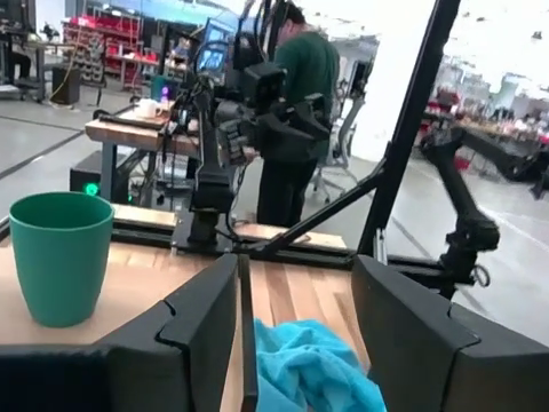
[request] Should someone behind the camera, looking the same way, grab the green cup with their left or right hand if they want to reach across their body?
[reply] Right
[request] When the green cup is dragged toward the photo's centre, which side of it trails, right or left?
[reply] Left
